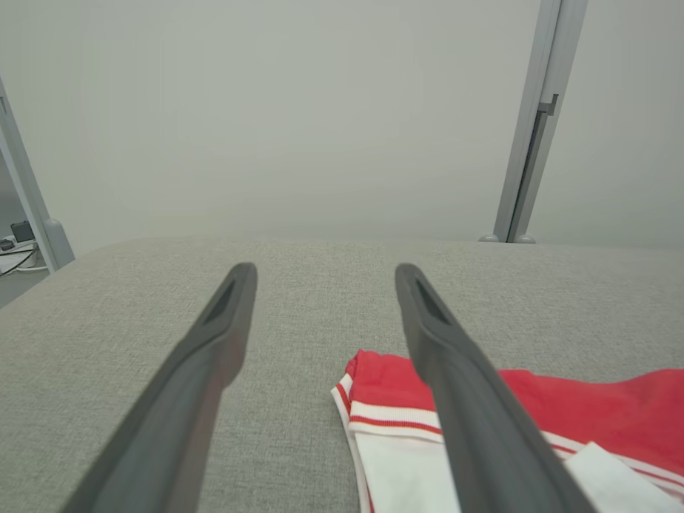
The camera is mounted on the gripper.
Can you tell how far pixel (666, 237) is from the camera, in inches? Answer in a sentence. The depth of pixel (666, 237) is 28.1 in.
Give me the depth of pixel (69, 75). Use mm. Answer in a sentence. Looking through the camera, pixel (69, 75) is about 669 mm away.
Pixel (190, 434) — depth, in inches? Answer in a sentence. The estimated depth of pixel (190, 434) from the camera is 2.5 in.
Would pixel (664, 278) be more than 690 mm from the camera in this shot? no
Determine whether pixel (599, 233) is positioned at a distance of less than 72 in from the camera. yes
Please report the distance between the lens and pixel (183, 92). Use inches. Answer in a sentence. The distance from the camera to pixel (183, 92) is 26.3 in.
